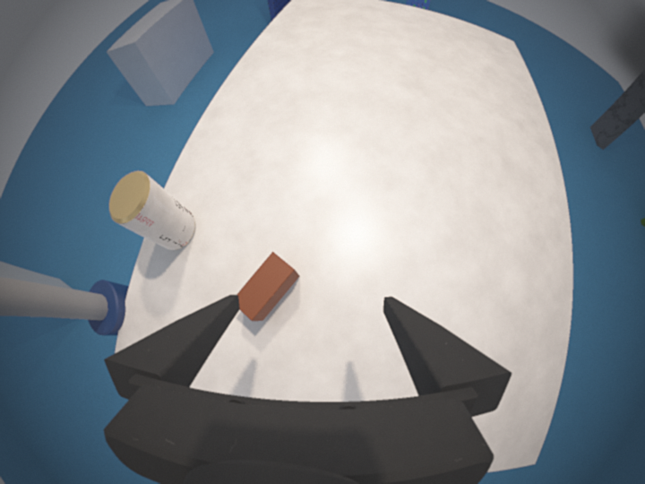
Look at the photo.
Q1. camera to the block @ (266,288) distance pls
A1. 10.8in

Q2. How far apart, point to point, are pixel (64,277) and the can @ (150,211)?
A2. 73.9in

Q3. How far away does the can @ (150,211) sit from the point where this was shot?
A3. 9.7in

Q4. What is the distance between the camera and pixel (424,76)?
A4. 16.8in

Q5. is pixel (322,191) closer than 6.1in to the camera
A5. no

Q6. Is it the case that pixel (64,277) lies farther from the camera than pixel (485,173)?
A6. yes

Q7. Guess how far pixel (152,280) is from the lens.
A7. 13.0in

